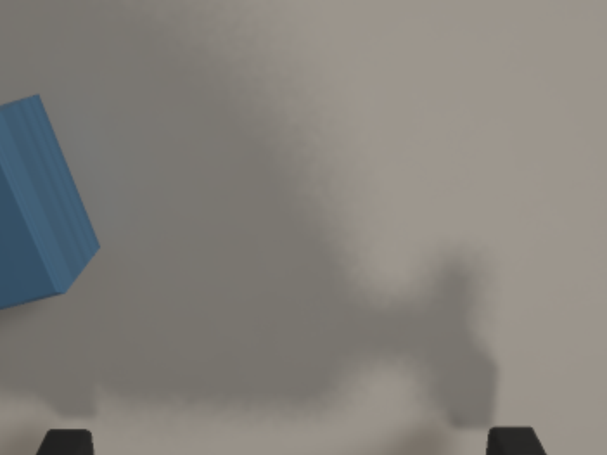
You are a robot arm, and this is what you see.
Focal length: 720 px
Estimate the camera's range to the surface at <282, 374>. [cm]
14.8

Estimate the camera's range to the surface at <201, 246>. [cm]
13.8

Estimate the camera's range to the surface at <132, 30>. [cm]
12.5

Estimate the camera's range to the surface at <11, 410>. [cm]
15.2

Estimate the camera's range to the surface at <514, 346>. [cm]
14.5

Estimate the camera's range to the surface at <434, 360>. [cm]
14.6

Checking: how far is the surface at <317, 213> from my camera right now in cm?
13.6

